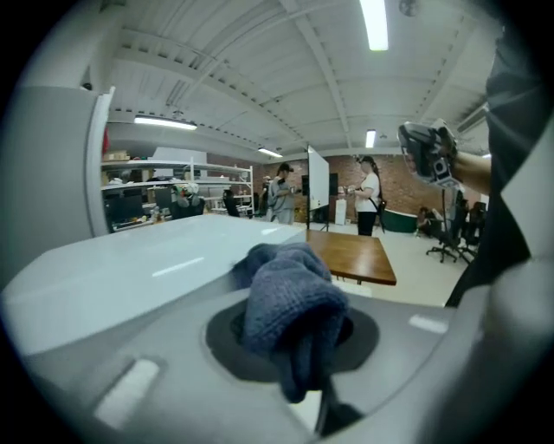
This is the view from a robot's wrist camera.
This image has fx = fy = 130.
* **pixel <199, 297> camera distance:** 0.07 metres.
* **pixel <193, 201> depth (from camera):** 1.42 metres.
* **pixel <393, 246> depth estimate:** 2.12 metres.
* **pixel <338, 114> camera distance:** 2.21 metres.
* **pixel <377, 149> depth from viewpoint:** 3.26 metres.
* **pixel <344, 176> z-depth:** 3.97 metres.
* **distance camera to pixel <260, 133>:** 3.30 metres.
